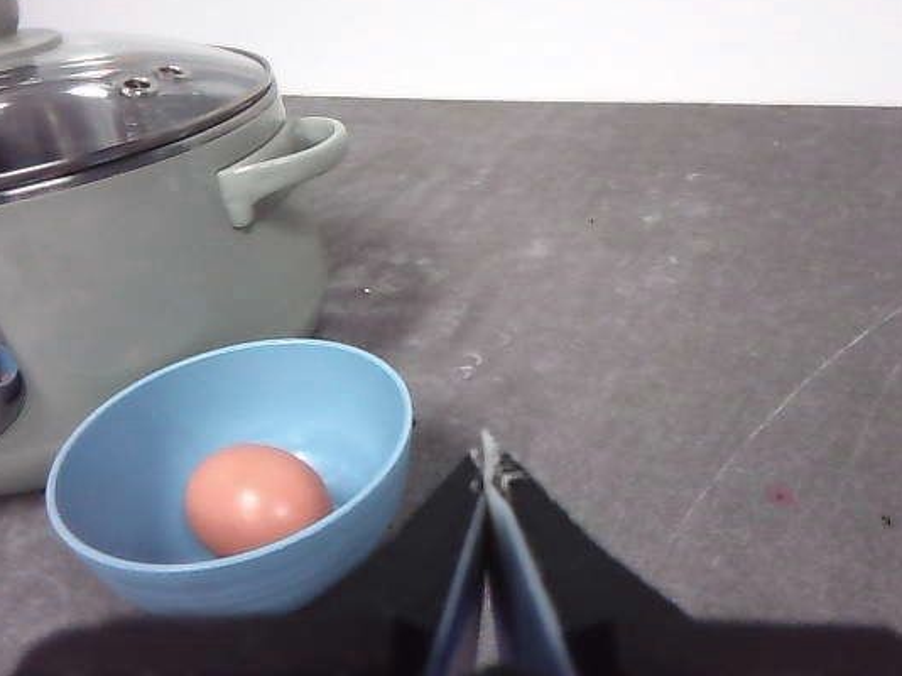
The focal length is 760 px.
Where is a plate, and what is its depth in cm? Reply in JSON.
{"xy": [299, 403], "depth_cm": 31.8}
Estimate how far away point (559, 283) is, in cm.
46.3
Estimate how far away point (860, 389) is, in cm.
35.2
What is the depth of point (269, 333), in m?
0.345
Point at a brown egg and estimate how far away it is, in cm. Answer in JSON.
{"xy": [254, 497], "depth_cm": 26.5}
